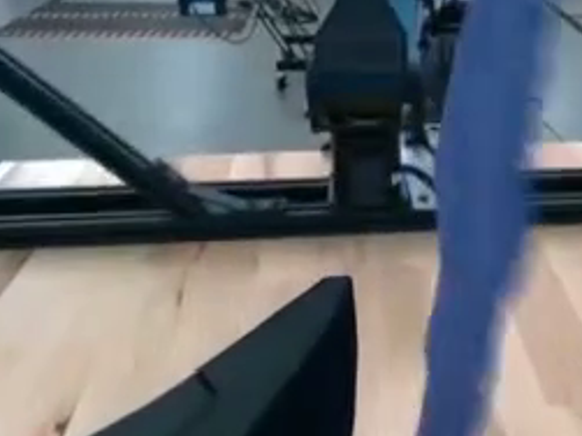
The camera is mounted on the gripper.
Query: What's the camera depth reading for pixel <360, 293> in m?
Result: The distance from the camera to pixel <360, 293> is 0.531 meters.
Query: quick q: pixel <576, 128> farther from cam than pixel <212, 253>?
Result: yep
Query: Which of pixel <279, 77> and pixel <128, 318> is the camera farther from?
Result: Of pixel <279, 77> and pixel <128, 318>, the more remote from the camera is pixel <279, 77>.
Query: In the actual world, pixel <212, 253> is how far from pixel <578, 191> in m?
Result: The straight-line distance between pixel <212, 253> and pixel <578, 191> is 0.313 meters.
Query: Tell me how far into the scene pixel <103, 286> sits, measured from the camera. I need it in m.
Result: Looking through the camera, pixel <103, 286> is about 0.571 meters away.
